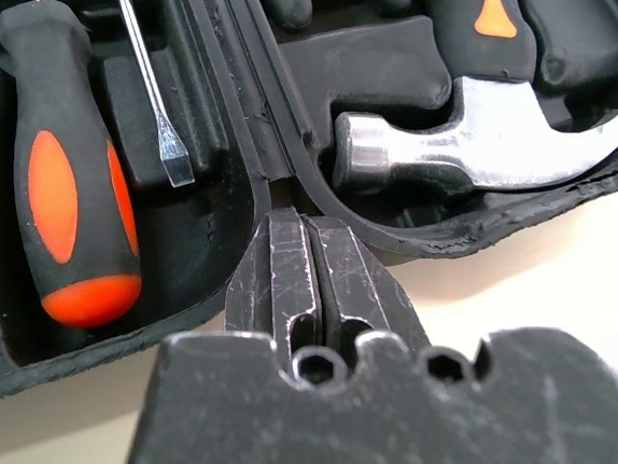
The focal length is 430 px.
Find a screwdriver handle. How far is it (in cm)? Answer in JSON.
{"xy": [486, 40], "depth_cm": 13.4}
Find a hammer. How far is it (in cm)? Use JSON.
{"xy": [497, 143], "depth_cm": 12.6}
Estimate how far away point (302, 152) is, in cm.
11.5
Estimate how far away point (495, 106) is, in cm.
13.0
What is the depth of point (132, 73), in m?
0.134
